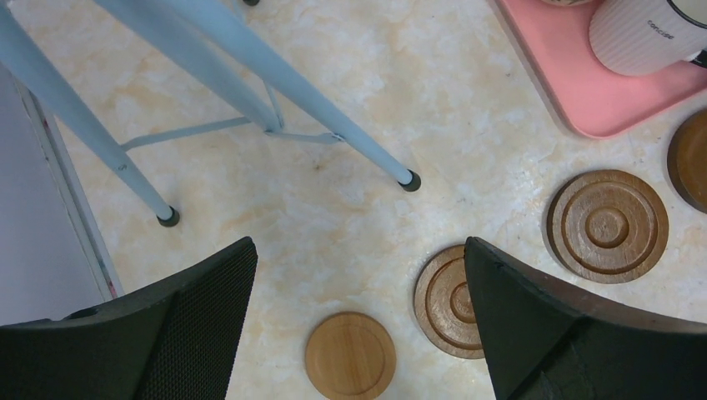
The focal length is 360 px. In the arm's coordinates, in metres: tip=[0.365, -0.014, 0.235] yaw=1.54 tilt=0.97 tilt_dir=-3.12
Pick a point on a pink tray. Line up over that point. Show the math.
Pink tray: pixel (604, 100)
Where the gripper would land: (376, 239)
Gap right in the picture ≈ 0.227 m
Gap up in the picture ≈ 0.137 m
Picture right, in the arm's axes = (cos(yaw), sin(yaw)) = (cos(1.54), sin(1.54)) = (0.031, 1.000)
Picture up, in the arm's axes = (-sin(yaw), cos(yaw)) = (-1.000, 0.031)
Move = gap right × picture right + gap up × picture up = 0.227 × (0.031, 1.000) + 0.137 × (-1.000, 0.031) = (-0.130, 0.231) m
Target = tip + move = (0.365, -0.014) + (-0.130, 0.231) = (0.235, 0.217) m
Length of the move = √((-0.130)² + 0.231²) = 0.265 m
Lined up to begin with (within 0.02 m)? 0.265 ≥ 0.02, so no
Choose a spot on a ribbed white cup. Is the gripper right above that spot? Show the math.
Ribbed white cup: pixel (644, 37)
Where the gripper would land: (376, 239)
Gap right in the picture ≈ 0.226 m
Gap up in the picture ≈ 0.168 m
Picture right, in the arm's axes = (cos(yaw), sin(yaw)) = (cos(1.54), sin(1.54)) = (0.031, 1.000)
Picture up, in the arm's axes = (-sin(yaw), cos(yaw)) = (-1.000, 0.031)
Move = gap right × picture right + gap up × picture up = 0.226 × (0.031, 1.000) + 0.168 × (-1.000, 0.031) = (-0.161, 0.231) m
Target = tip + move = (0.365, -0.014) + (-0.161, 0.231) = (0.204, 0.217) m
Length of the move = √((-0.161)² + 0.231²) = 0.282 m
Lined up (within 0.02 m)? 0.282 ≥ 0.02, so no
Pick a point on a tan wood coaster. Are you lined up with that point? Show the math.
Tan wood coaster: pixel (607, 216)
Where the gripper would land: (376, 239)
Gap right in the picture ≈ 0.222 m
Gap up in the picture ≈ 0.023 m
Picture right, in the arm's axes = (cos(yaw), sin(yaw)) = (cos(1.54), sin(1.54)) = (0.031, 1.000)
Picture up, in the arm's axes = (-sin(yaw), cos(yaw)) = (-1.000, 0.031)
Move = gap right × picture right + gap up × picture up = 0.222 × (0.031, 1.000) + 0.023 × (-1.000, 0.031) = (-0.016, 0.223) m
Target = tip + move = (0.365, -0.014) + (-0.016, 0.223) = (0.349, 0.209) m
Length of the move = √((-0.016)² + 0.223²) = 0.224 m
Lined up (within 0.02 m)? 0.224 ≥ 0.02, so no
